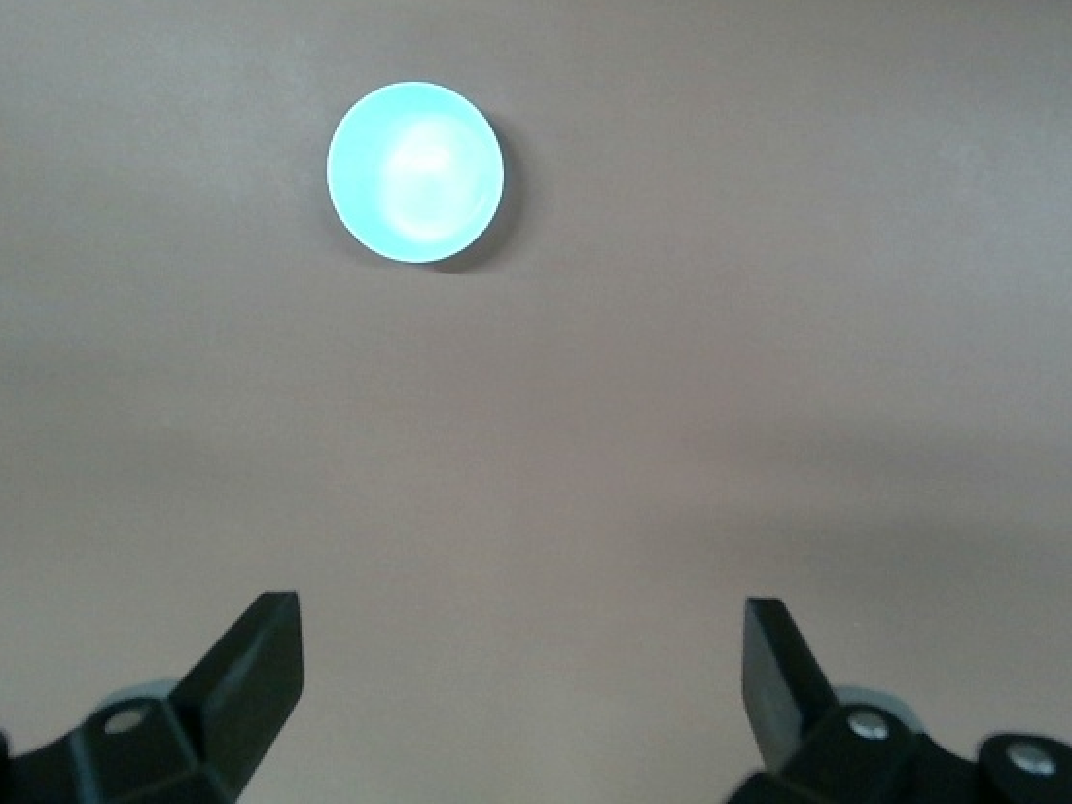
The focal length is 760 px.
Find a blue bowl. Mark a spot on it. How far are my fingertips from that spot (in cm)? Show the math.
Where the fingertips would meet: at (529, 614), depth ≈ 16.4 cm
Blue bowl: at (415, 174), depth ≈ 54.4 cm
Forward = object depth - fingertip depth = 54.4 - 16.4 = 38.0 cm
Right of the fingertips ≈ -10.7 cm
Down from the fingertips ≈ -17.9 cm
Distance = √(forward² + right² + down²) = √(38.0² + (-10.7)² + (-17.9)²) = 43.3 cm
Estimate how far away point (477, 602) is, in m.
0.593
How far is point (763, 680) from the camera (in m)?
0.130
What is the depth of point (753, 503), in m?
0.577
